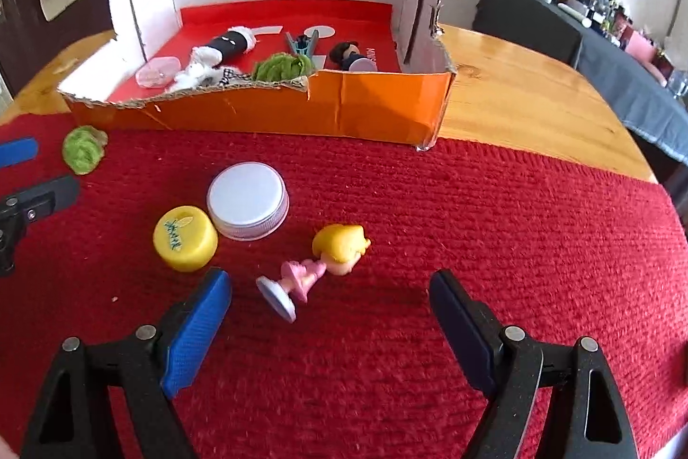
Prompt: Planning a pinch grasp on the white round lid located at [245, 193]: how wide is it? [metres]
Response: 0.04 metres

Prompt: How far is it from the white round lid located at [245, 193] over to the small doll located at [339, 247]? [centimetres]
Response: 5 centimetres

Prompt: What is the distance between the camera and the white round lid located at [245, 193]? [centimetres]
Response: 13 centimetres

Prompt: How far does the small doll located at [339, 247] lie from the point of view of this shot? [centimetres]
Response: 11 centimetres

